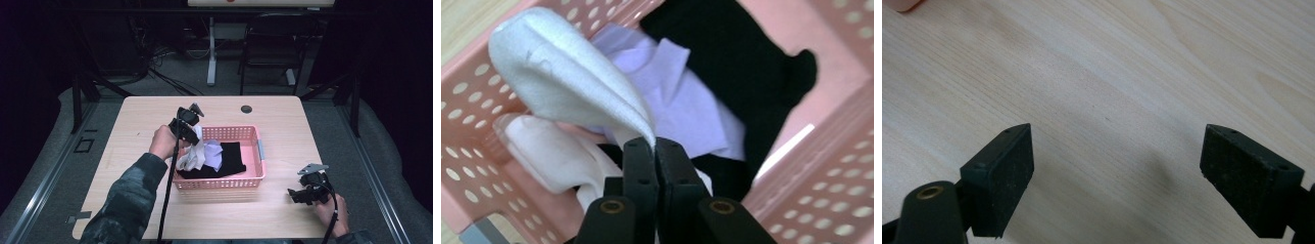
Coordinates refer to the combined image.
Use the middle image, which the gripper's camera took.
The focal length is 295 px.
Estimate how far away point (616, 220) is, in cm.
7.0
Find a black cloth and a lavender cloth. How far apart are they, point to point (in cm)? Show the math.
Black cloth: pixel (736, 55), depth ≈ 21.9 cm
Lavender cloth: pixel (682, 102), depth ≈ 21.8 cm
Gap in the image plane ≈ 5.5 cm
Depth gap = 21.9 − 21.8 = 0.1 cm
Distance = √(gap in the image plane² + depth gap²) = √(5.5² + 0.1²) = 5.5 cm
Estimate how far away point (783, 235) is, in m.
0.200
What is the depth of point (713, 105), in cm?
21.6
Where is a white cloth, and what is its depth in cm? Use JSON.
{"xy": [561, 68], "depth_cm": 11.6}
